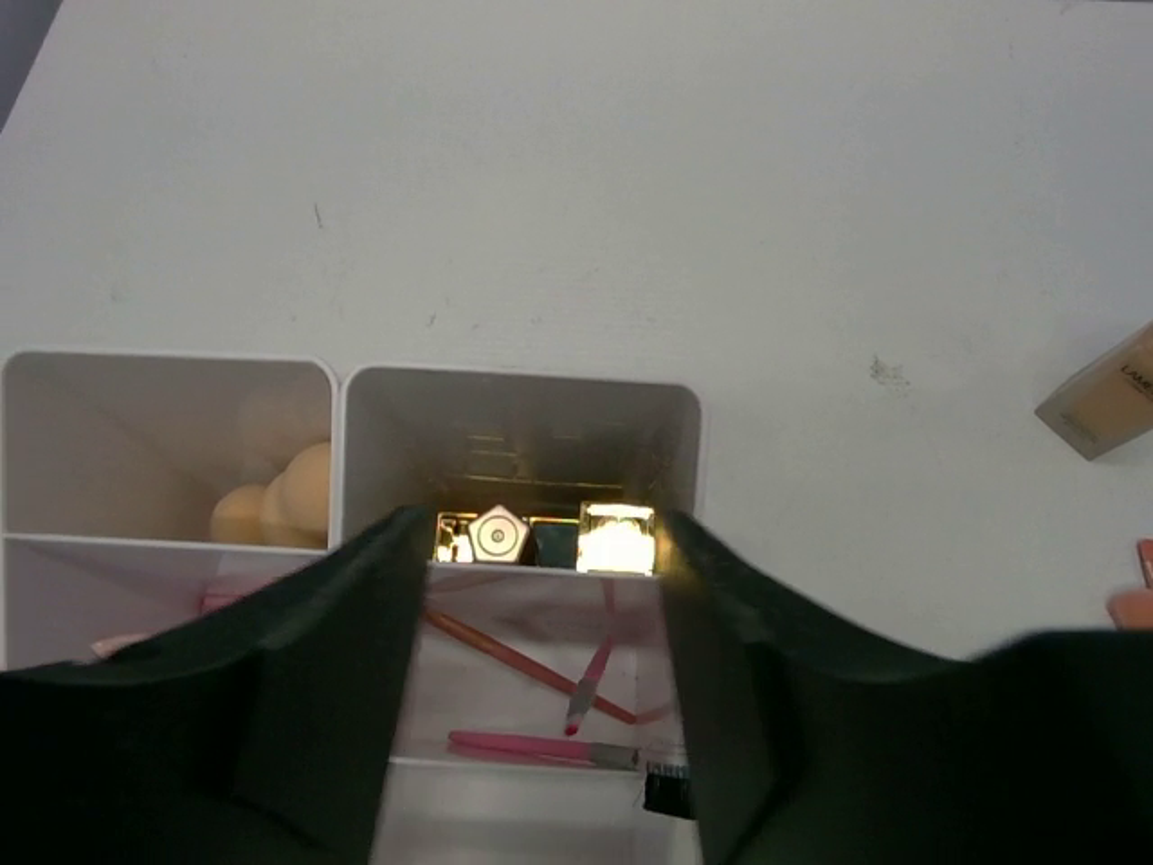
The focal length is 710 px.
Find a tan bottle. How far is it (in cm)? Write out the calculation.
Position in the image: (1105, 397)
Edges: (1090, 362), (1141, 435)
Span in the image = sqrt((1141 - 1090)^2 + (435 - 362)^2) = 89 px
Physical span: about 3.5 cm
Distance from the camera = focal length * physical span / span in the image = 710 * 3.5 / 89 = 27.9 cm
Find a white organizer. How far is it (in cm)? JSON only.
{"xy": [521, 388], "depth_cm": 18.7}
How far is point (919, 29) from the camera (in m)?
0.403
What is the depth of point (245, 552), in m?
0.188
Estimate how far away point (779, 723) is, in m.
0.068
